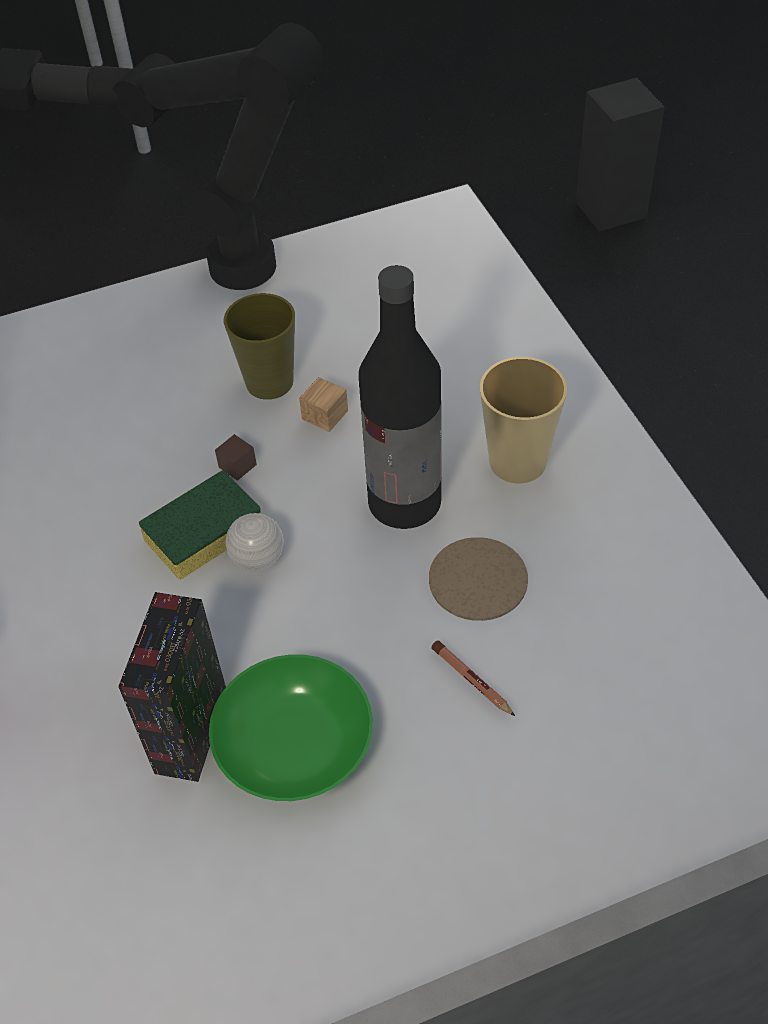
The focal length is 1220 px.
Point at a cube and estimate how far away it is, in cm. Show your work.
Pixel: (323, 404)
Opposite edges: (302, 394), (344, 413)
Apparent size = sqrt((344 - 302)^2 + (413 - 394)^2) = 46 px
Actual size: about 5.1 cm
Depth = focal length * actual size / apparent size = 1220 * 5.1 / 46 = 135.3 cm
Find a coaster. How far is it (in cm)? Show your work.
Pixel: (478, 579)
Opposite edges: (429, 579), (527, 579)
Apparent size = 527 - 429 = 98 px
Actual size: about 9.6 cm
Depth = focal length * actual size / apparent size = 1220 * 9.6 / 98 = 119.5 cm
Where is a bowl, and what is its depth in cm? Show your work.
Pixel: (290, 727)
Opposite edges: (209, 727), (372, 727)
Apparent size = 372 - 209 = 163 px
Actual size: about 14.4 cm
Depth = focal length * actual size / apparent size = 1220 * 14.4 / 163 = 107.8 cm
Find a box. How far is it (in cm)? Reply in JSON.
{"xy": [173, 685], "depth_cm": 97.1}
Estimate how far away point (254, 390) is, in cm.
135.7
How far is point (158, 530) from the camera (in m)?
1.217
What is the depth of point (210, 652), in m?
1.061
